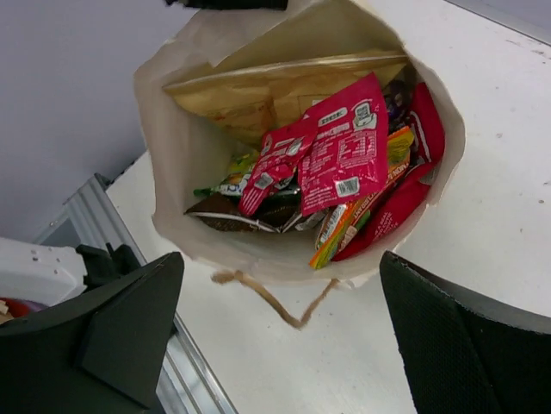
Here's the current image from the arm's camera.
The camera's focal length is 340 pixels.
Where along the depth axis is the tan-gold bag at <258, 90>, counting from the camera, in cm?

About 30.8 centimeters.

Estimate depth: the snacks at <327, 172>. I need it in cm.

28.0 centimeters, roughly.

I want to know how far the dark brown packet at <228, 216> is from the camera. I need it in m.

Its depth is about 0.328 meters.

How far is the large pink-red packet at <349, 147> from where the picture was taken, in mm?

Somewhere near 275 millimeters.

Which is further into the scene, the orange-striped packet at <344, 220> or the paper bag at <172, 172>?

The paper bag is deeper.

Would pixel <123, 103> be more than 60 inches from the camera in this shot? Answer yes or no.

no

